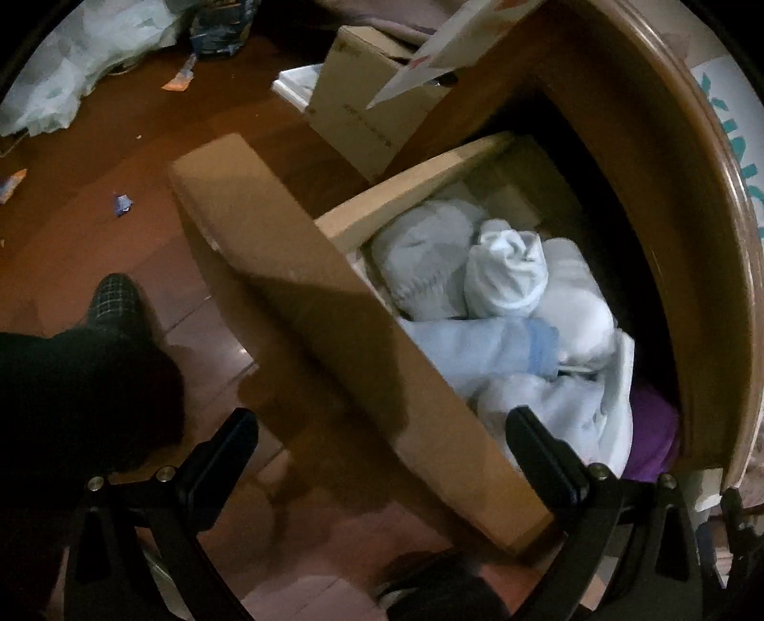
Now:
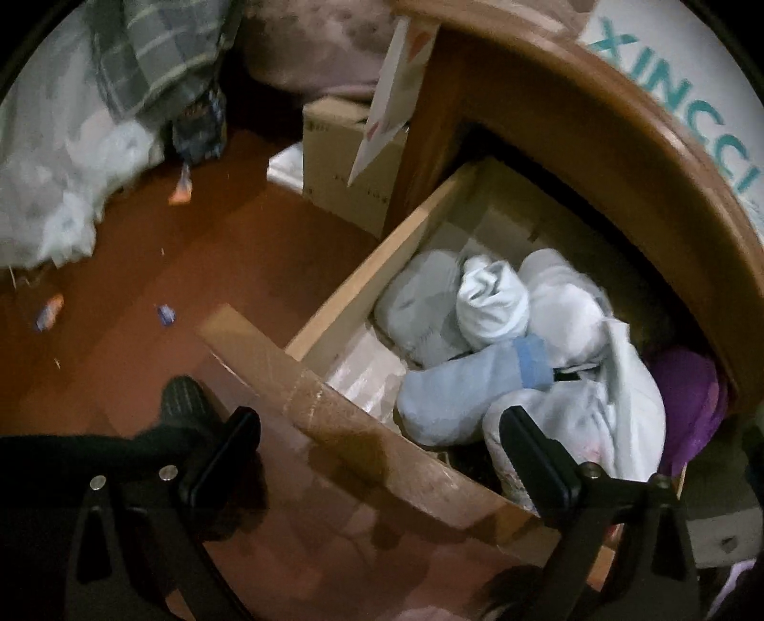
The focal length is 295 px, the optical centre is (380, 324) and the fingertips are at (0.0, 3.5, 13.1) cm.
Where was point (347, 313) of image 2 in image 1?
[357, 227]
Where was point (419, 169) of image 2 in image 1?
[458, 117]
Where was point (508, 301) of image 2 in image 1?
[537, 274]
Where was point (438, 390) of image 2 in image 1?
[434, 348]
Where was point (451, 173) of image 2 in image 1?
[487, 135]
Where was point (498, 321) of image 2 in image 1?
[518, 293]
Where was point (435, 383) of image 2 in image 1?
[431, 340]
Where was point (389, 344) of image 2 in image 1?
[377, 283]
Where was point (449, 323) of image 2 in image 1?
[455, 280]
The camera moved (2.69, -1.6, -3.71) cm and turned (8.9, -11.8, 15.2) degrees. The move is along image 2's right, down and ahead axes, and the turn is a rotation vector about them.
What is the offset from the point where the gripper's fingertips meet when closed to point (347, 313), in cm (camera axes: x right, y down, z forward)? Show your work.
Same point in image 1: (357, 227)
Lens distortion: small
Without the rotation = (357, 227) rotated by (-8.9, 11.8, -15.2) degrees = (399, 277)
Parallax in x = 399 − 347 = 52 px
Pixels from centre = 399 − 380 = 19 px
Depth = (focal length × move right − pixels from centre × move ahead) / parallax = (295 × 2.69 − 19 × (-3.71)) / 52 = (793.55 − (-70.49)) / 52 = 864.04 / 52 = 16.6 cm
Right of the camera = (x − centre x) × depth / focal length = (347 − 380) × 16.6 / 295 = -1.9 cm
Down from the camera = (y − centre y) × depth / focal length = (313 − 324) × 16.6 / 295 = -0.6 cm
From the fingertips = (right, down, depth) − fingertips = (-1.9, -0.6, 16.6) − (0.0, 3.5, 13.1) = (-1.9, -4.1, 3.5) cm
Between the fingers? no
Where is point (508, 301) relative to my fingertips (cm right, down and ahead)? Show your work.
Same point in image 1: (537, 274)
Lens distortion: significant, but it mostly cancels in the depth
Without the rotation = (537, 274) rotated by (-8.9, 11.8, -15.2) degrees = (604, 264)
Parallax in x = 604 − 508 = 96 px
Pixels from centre = 604 − 380 = 224 px
Depth = (focal length × move right − pixels from centre × move ahead) / parallax = (295 × 2.69 − 224 × (-3.71)) / 96 = (793.55 − (-831.04)) / 96 = 1624.59 / 96 = 16.9 cm
Right of the camera ≈ 7.8 cm
Down from the camera ≈ -1.5 cm
From the fingertips = (right, down, depth) − fingertips = (7.8, -1.5, 16.9) − (0.0, 3.5, 13.1) = (7.8, -5.0, 3.8) cm
Between the fingers? no
